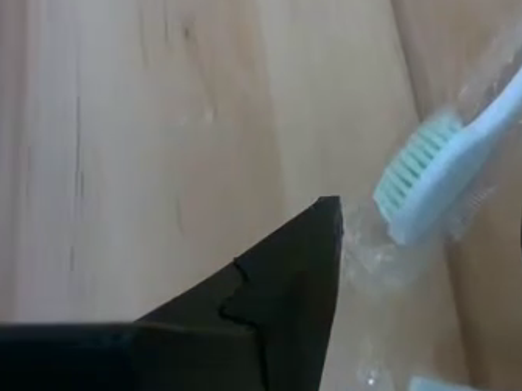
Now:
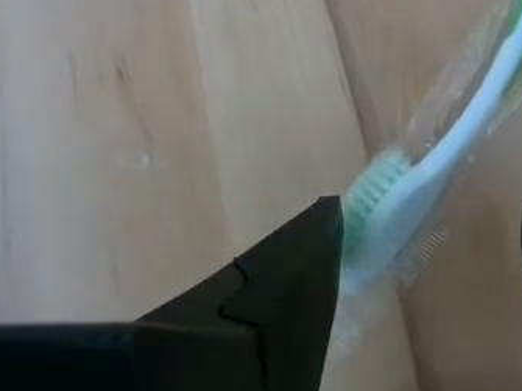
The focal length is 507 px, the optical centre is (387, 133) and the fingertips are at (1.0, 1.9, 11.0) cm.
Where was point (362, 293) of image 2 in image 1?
[412, 245]
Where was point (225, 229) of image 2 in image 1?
[281, 189]
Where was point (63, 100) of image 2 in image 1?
[132, 57]
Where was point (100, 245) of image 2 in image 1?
[165, 198]
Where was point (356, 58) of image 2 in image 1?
[410, 24]
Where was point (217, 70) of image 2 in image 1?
[277, 34]
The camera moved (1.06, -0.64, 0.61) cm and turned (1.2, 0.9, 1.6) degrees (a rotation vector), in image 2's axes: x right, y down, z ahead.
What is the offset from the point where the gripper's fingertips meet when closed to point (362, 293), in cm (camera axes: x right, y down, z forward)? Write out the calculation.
Same point in image 1: (412, 245)
Lens distortion: small
Corrected for the turn = (412, 245) rotated by (-1.2, -0.9, -1.6) degrees = (407, 255)
Parallax in x = 407 - 362 = 45 px
Pixels from centre = 407 - 387 = 20 px
Depth = (focal length · move right - pixels from centre · move ahead) / parallax = (507 · 1.06 - 20 · 0.61) / 45 = (537.42 - 12.2) / 45 = 525.22 / 45 = 11.7 cm
Right of the camera = (x - centre x) · depth / focal length = (362 - 387) · 11.7 / 507 = -0.6 cm
Down from the camera = (y - centre y) · depth / focal length = (293 - 133) · 11.7 / 507 = 3.7 cm
Offset = (right, down, depth) - fingertips = (-0.6, 3.7, 11.7) - (1.0, 1.9, 11.0) = (-1.6, 1.8, 0.7) cm
Would the fingertips close on that exact spot? no
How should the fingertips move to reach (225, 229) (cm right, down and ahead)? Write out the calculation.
Same point in image 1: (281, 189)
Lens distortion: small
Corrected for the turn = (281, 189) rotated by (-1.2, -0.9, -1.6) degrees = (274, 203)
Parallax in x = 274 - 225 = 49 px
Pixels from centre = 274 - 387 = -113 px
Depth = (focal length · move right - pixels from centre · move ahead) / parallax = (507 · 1.06 - (-113) · 0.61) / 49 = (537.42 - (-68.93)) / 49 = 606.35 / 49 = 12.4 cm
Right of the camera = (x - centre x) · depth / focal length = (225 - 387) · 12.4 / 507 = -4.0 cm
Down from the camera = (y - centre y) · depth / focal length = (229 - 133) · 12.4 / 507 = 2.3 cm
Offset = (right, down, depth) - fingertips = (-4.0, 2.3, 12.4) - (1.0, 1.9, 11.0) = (-5.0, 0.4, 1.4) cm
Would the fingertips close on that exact spot? no
